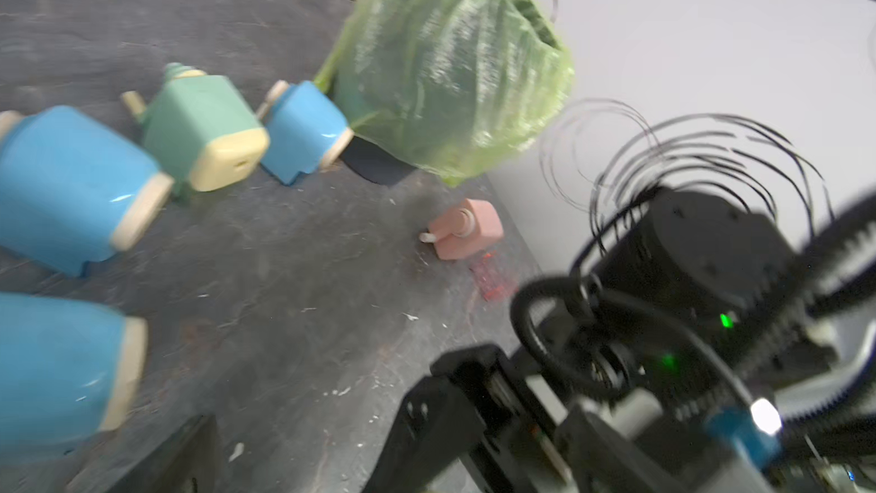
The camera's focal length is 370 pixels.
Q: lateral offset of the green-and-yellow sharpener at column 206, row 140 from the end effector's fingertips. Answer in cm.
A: left by 12.7
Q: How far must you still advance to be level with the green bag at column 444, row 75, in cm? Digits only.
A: 27.5
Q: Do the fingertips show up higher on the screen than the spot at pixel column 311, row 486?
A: Yes.
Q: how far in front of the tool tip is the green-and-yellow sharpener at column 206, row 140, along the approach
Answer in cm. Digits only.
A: 19.1
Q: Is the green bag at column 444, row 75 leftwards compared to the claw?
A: No.
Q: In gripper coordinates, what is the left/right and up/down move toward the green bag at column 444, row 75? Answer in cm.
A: right by 4.6; up by 4.5
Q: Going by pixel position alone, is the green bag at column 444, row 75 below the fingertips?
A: No.
